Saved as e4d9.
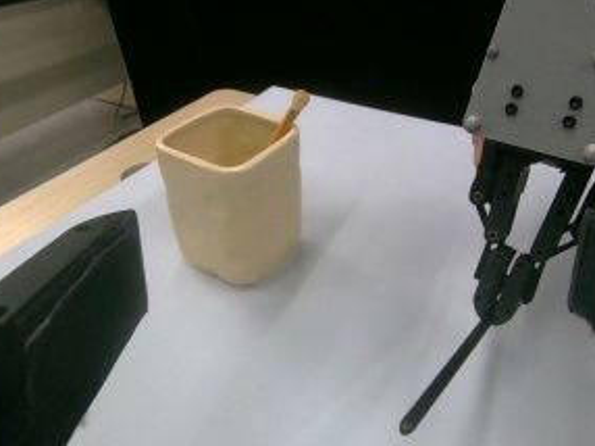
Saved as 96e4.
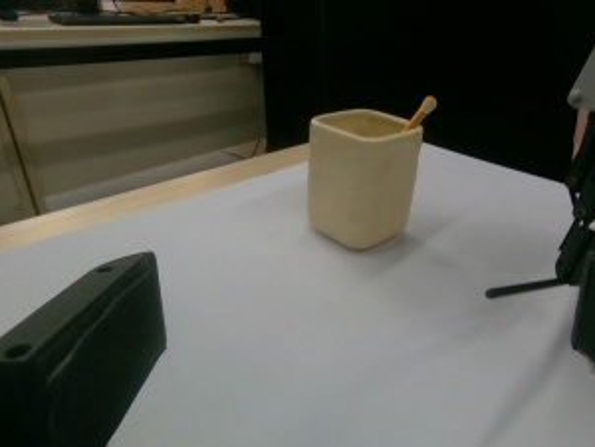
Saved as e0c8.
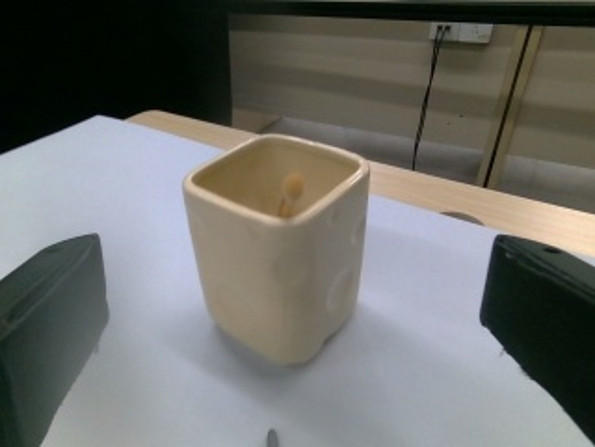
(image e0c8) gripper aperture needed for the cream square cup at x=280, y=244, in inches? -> I'd estimate 3.8 inches.
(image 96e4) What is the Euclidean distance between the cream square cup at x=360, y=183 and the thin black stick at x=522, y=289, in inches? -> Around 6.5 inches.
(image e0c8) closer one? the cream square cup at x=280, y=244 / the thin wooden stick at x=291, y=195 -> The cream square cup.
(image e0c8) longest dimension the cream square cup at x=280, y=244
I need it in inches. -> Looks like 5.4 inches.
